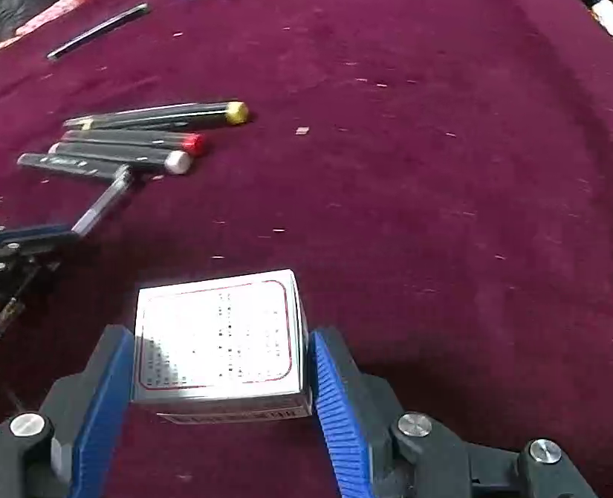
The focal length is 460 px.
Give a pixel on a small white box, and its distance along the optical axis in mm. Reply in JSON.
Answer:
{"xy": [219, 337], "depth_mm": 114}

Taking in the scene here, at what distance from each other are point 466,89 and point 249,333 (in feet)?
0.69

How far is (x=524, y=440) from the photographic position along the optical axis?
5.62 inches

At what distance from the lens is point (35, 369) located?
21.8 cm

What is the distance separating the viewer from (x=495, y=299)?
0.18 meters

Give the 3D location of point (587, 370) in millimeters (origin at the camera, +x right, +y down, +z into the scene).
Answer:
(110, 47, 149)

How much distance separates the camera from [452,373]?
0.17m

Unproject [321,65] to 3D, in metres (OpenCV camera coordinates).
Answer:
(0.014, -0.126, 0.303)

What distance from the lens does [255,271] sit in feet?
0.72

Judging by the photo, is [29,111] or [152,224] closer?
[152,224]

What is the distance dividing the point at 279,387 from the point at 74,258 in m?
0.21

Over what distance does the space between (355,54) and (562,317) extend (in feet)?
0.73

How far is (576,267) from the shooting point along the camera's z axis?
172 mm

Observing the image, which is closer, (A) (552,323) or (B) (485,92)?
(A) (552,323)

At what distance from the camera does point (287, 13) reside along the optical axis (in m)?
0.36

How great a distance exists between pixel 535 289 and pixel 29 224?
0.33 metres

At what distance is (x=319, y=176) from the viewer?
0.799 ft

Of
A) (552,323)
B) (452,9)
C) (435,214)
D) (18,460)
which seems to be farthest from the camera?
(452,9)
